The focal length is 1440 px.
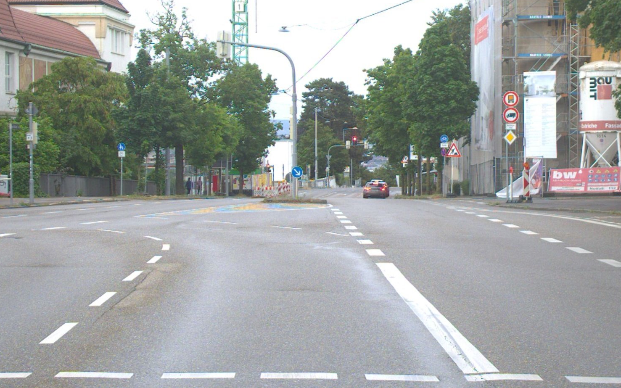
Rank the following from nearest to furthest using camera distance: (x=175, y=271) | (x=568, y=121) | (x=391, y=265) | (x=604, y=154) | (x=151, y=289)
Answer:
1. (x=151, y=289)
2. (x=175, y=271)
3. (x=391, y=265)
4. (x=568, y=121)
5. (x=604, y=154)

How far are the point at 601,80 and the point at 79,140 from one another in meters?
28.4

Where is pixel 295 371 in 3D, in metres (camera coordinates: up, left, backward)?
(-1.24, 0.10, -10.14)

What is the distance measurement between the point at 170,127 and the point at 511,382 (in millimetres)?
69573

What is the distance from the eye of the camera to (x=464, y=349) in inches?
458

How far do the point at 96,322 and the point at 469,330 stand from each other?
3.37 m

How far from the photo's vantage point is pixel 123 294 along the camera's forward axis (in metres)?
15.9

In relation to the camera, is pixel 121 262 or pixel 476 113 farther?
pixel 476 113

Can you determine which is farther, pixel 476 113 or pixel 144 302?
pixel 476 113

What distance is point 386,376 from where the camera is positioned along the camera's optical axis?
1016 cm

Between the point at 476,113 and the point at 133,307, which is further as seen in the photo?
the point at 476,113

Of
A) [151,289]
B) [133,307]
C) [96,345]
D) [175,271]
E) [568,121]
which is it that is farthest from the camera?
[568,121]

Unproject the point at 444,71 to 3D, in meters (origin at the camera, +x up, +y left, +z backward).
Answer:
(6.45, -7.12, -76.43)

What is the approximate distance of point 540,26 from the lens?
77235mm

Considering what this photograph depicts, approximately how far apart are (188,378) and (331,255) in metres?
12.6

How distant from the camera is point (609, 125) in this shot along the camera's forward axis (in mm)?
70532

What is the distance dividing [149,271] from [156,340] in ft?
23.4

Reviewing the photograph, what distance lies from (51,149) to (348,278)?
51.3 metres

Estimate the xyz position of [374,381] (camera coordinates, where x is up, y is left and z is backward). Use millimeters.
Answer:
(-1253, -432, -9747)

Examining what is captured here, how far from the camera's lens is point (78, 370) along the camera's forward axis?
10.2 metres

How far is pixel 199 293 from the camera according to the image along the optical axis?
1600 cm

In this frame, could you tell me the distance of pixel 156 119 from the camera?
77.6 metres

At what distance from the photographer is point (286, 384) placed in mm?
9669
